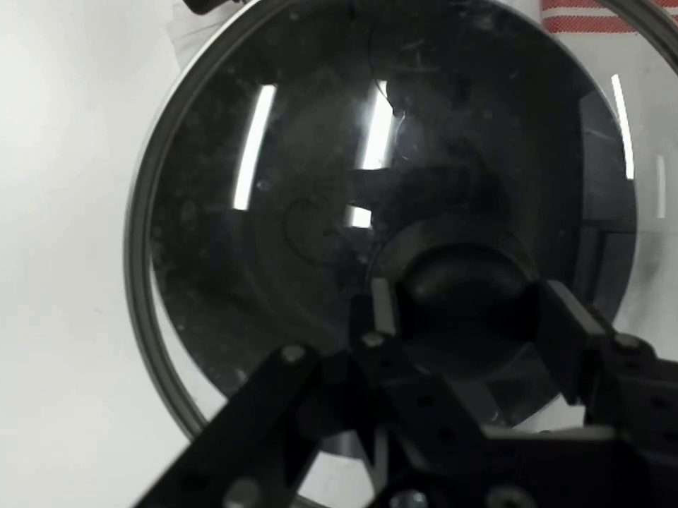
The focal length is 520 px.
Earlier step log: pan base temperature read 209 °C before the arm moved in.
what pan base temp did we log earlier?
209 °C

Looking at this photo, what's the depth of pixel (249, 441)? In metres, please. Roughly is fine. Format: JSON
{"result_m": 0.09}

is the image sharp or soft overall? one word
Soft

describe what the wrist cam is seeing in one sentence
A dark gripper is positioned over a round, glassy lid with a metal rim and a black knob, on a white surface with a bit of red-striped cloth at the top right.

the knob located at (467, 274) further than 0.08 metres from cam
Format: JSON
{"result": true}

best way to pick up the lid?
Grip the knob and lift straight up

